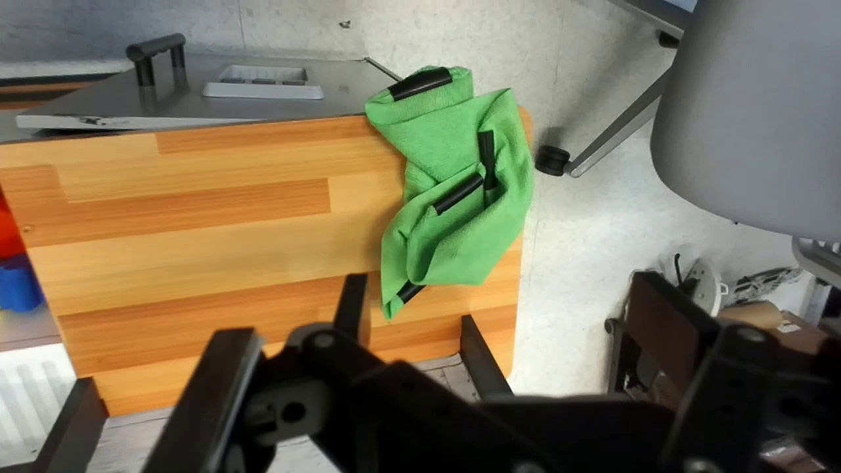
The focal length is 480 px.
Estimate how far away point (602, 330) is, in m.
1.322
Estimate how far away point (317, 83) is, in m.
0.567
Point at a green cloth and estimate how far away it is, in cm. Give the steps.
Position in the image: (445, 248)
Opposite edges: (444, 85), (461, 283)
Apparent size = √((461 - 444)² + (283 - 85)²) = 199 px
Physical size ≈ 16.2 cm
Depth = focal length × physical size / apparent size = 480 × 16.2 / 199 = 39.1 cm
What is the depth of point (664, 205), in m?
1.186
